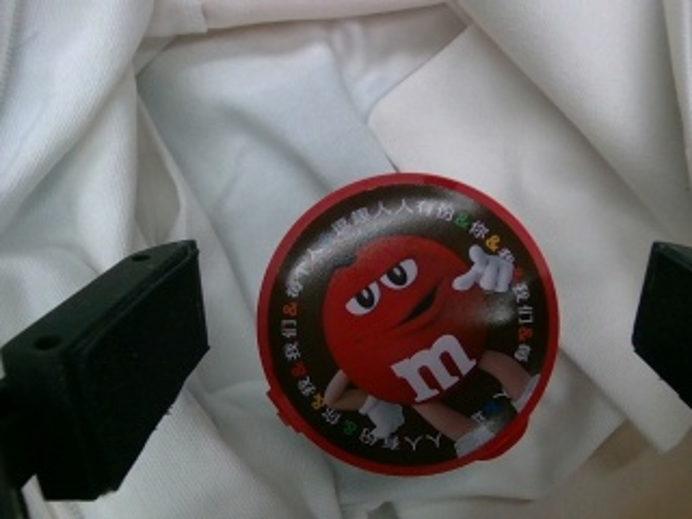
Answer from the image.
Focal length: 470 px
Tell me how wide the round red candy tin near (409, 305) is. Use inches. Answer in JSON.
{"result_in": 2.5}
